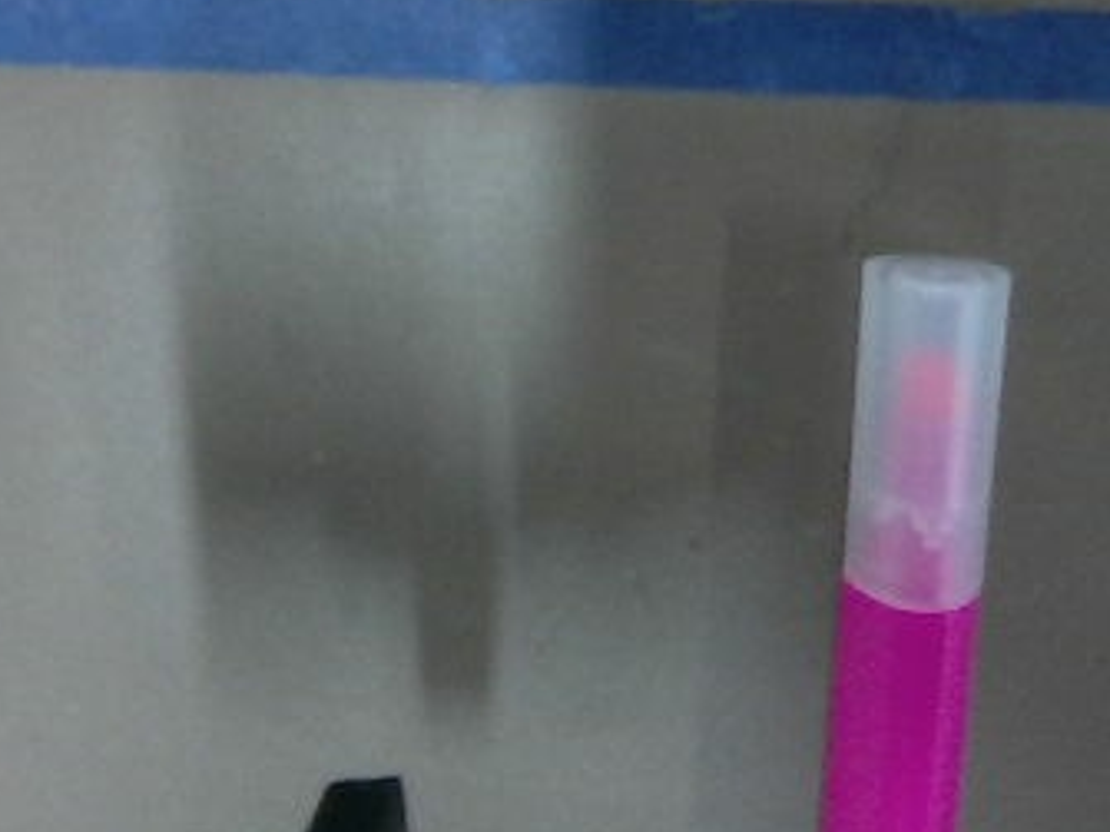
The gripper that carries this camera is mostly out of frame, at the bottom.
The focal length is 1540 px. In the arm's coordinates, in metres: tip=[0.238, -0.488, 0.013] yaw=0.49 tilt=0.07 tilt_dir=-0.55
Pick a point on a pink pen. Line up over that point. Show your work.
Pink pen: at (929, 313)
Going straight down, the gripper lands at: (798, 726)
Error right in the image ≈ 0.014 m
Error up in the image ≈ 0.052 m
Image right, in the arm's axes = (cos(yaw), sin(yaw)) = (cos(0.49), sin(0.49)) = (0.882, 0.471)
Image up, in the arm's axes = (-sin(yaw), cos(yaw)) = (-0.471, 0.882)
Move = error right × image right + error up × image up = 0.014 × (0.882, 0.471) + 0.052 × (-0.471, 0.882) = (-0.012, 0.052) m
New position = tip + move = (0.238, -0.488) + (-0.012, 0.052) = (0.226, -0.436) m
Length of the move = √((-0.012)² + 0.052²) = 0.053 m
Lined up to begin with (within 0.02 m)? 0.053 ≥ 0.02, so no
